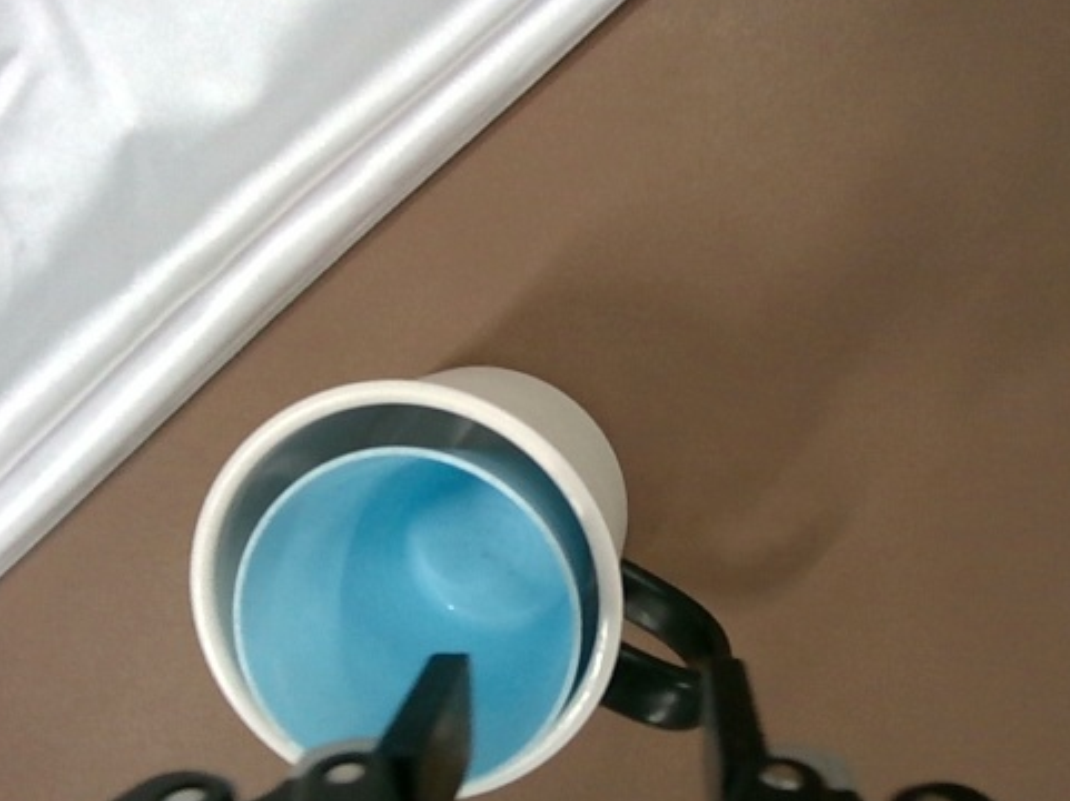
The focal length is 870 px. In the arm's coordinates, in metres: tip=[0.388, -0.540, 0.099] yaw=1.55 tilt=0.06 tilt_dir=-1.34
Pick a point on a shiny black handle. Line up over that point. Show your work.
Shiny black handle: at (655, 690)
Where the gripper would land: (594, 688)
Error right in the picture ≈ 0.012 m
Error up in the picture ≈ -0.010 m
Picture right, in the arm's axes = (cos(yaw), sin(yaw)) = (cos(1.55), sin(1.55)) = (0.021, 1.000)
Picture up, in the arm's axes = (-sin(yaw), cos(yaw)) = (-1.000, 0.021)
Move = error right * picture right + error up * picture up = 0.012 * (0.021, 1.000) + (-0.010) * (-1.000, 0.021) = (0.010, 0.012) m
Target = tip + move = (0.388, -0.540) + (0.010, 0.012) = (0.398, -0.528) m
Distance to move = sqrt(0.010^2 + 0.012^2) = 0.016 m
Lined up before the move (within 0.02 m)? 0.016 < 0.02, so yes
